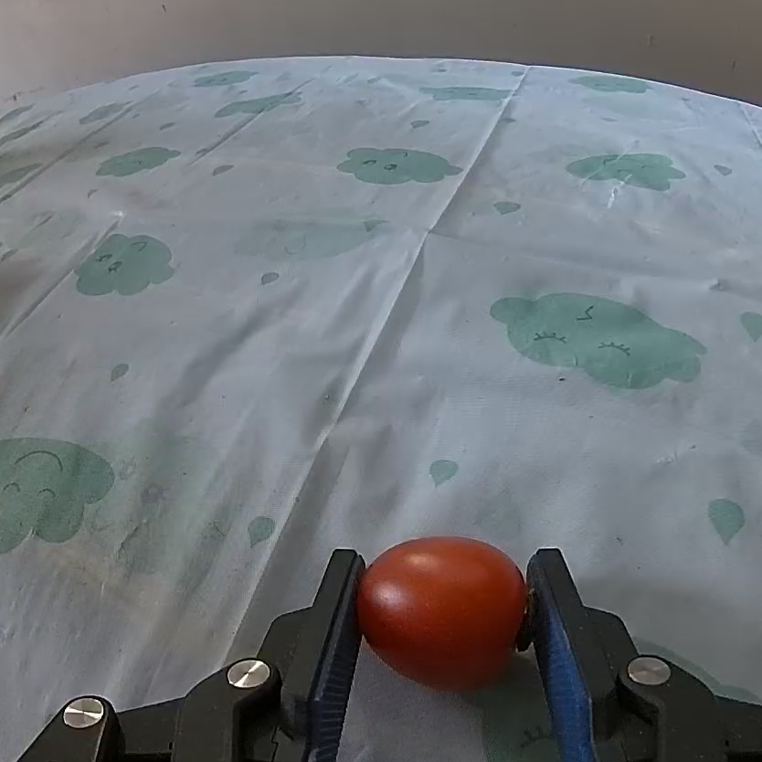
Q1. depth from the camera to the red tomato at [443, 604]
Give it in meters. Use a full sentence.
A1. The red tomato at [443, 604] lies at roughly 0.095 m from the camera.

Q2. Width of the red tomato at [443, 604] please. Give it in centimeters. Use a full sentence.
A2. A grasp on the red tomato at [443, 604] requires a jaw opening of about 3.1 cm.

